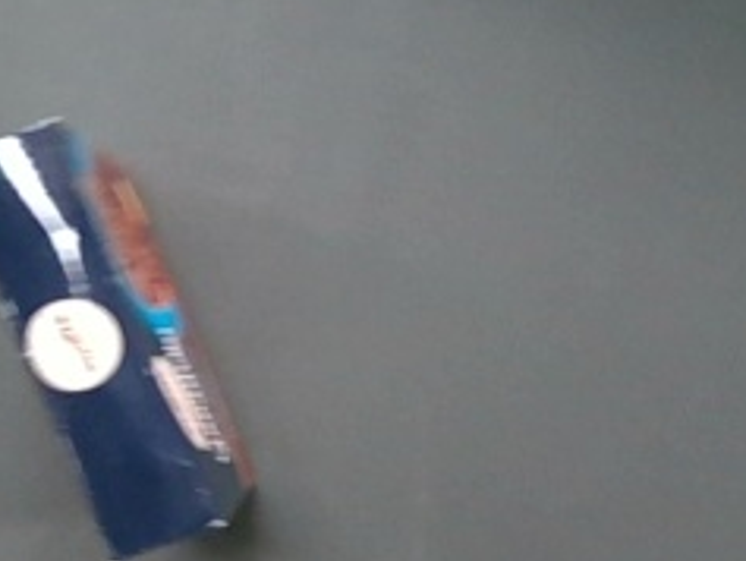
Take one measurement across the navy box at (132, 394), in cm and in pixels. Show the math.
True span ≈ 15.4 cm
Endpoints: (18, 134), (195, 535)
Span in pixels = √((195 - 18)² + (535 - 134)²) = 438 px
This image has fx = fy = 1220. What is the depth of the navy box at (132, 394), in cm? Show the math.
Depth = focal length · true span / span in pixels = 1220 · 15.4 / 438 = 42.9 cm
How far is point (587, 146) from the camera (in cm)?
54.6
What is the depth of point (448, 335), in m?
0.55
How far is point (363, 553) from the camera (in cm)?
56.3
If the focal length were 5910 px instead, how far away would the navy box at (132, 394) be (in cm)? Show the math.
Depth = focal length · true span / span in pixels = 5910 · 15.4 / 438 = 207.8 cm
